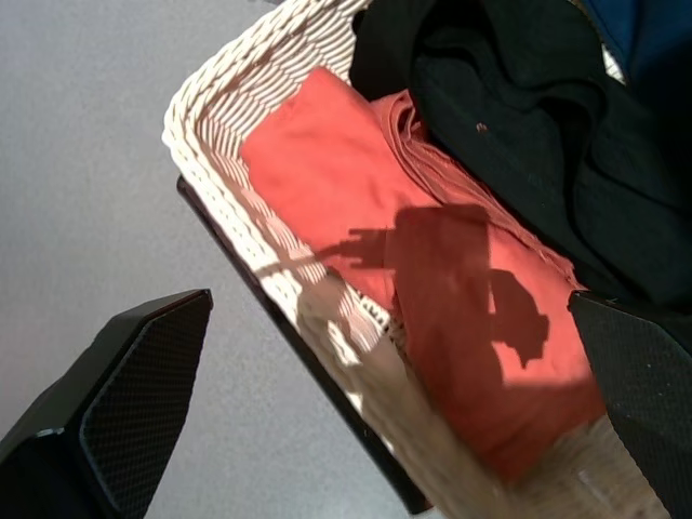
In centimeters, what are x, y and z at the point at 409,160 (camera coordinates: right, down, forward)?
(3.5, -5.5, 22.9)

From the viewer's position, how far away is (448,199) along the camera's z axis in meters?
0.228

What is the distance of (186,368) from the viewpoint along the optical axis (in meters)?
0.094

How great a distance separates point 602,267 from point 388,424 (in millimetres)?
132

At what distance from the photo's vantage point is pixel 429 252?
0.228 metres

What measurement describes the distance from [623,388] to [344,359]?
0.142m

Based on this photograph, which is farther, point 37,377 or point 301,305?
point 37,377

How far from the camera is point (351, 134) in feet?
0.794

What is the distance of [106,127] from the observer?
0.767 metres

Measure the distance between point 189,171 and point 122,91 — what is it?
2.198ft

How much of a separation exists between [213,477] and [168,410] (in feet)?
2.259

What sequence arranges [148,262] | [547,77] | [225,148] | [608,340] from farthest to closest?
[148,262]
[225,148]
[547,77]
[608,340]

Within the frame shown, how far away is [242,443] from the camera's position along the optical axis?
66.5 cm

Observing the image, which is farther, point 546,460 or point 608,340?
point 546,460

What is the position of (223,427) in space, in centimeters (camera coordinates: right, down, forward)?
(-19.5, 26.4, 67.5)

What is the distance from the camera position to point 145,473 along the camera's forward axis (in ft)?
0.254

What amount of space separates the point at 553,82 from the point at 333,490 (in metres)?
0.618

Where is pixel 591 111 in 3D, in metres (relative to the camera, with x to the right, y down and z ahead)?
(0.112, -0.069, 0.191)

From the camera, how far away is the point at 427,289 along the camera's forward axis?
0.746ft

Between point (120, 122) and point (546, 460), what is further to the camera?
point (120, 122)

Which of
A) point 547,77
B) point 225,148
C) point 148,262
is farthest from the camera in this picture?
point 148,262

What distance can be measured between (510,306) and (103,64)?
2.847 ft

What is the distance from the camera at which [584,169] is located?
0.674 feet
